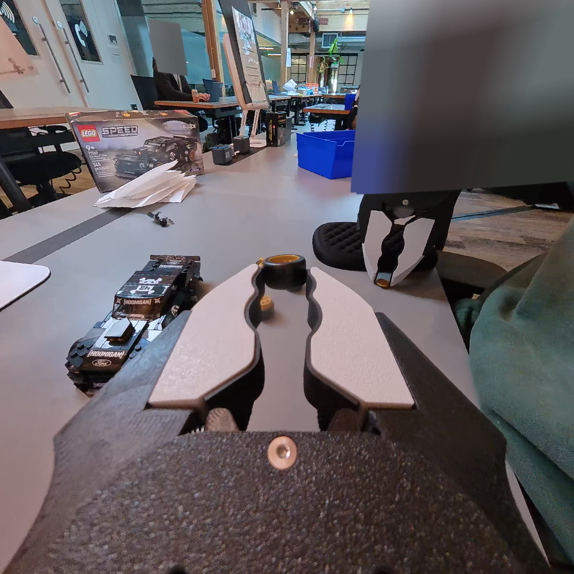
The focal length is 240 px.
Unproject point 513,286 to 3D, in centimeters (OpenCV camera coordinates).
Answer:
(22.3, 0.0, 23.7)

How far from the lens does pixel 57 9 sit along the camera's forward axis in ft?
11.781

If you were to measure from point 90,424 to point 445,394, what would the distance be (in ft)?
0.293

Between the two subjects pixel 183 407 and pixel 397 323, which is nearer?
pixel 183 407

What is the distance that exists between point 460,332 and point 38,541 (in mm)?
326

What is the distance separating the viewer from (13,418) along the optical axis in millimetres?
183

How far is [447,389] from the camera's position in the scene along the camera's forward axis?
0.066 metres

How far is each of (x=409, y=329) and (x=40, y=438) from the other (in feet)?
1.078

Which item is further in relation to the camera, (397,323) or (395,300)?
(395,300)

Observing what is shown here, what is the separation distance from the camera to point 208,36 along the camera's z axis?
4169mm

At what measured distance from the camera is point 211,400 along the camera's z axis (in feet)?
0.206

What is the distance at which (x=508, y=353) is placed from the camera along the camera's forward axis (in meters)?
0.187

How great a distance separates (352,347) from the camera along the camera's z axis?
0.258ft

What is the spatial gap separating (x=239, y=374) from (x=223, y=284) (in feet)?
0.164

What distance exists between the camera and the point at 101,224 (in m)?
0.439

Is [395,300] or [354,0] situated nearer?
[395,300]

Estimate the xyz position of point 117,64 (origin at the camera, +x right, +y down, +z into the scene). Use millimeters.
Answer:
(-3203, -4200, 4538)

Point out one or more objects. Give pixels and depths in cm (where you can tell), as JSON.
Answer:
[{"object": "car", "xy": [133, 320], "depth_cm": 22.6}, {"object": "black tyre", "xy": [284, 271], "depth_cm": 12.4}, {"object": "grey table", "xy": [248, 217], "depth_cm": 48.0}, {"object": "small wheel", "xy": [266, 305]}]
